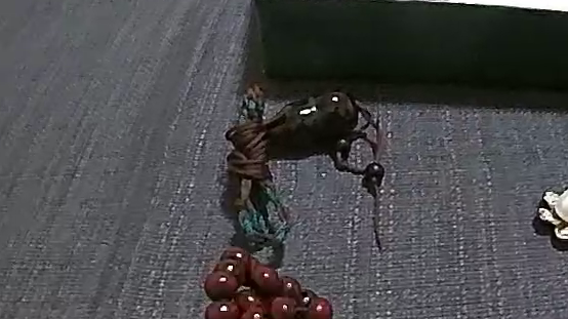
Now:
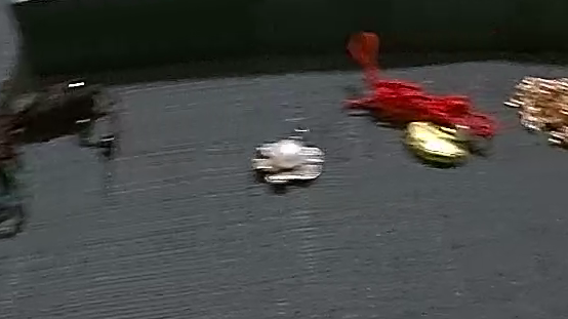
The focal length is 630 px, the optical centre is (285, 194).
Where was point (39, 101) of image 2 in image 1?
[288, 113]
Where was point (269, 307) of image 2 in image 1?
out of view
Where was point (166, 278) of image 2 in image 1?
out of view
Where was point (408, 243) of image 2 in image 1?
out of view
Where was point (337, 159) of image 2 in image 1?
out of view
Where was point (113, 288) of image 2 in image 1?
out of view
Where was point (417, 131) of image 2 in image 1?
out of view
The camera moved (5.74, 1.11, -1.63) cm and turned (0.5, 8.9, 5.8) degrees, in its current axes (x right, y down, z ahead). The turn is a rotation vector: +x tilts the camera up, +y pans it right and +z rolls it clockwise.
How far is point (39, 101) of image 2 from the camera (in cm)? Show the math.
In image 1: (288, 113)
Lens distortion: too large to triangulate
Depth by eye ~ 21.5 cm
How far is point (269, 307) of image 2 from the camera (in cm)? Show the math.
In image 1: out of view, so can't triangulate
Depth by eye ~ 17.2 cm
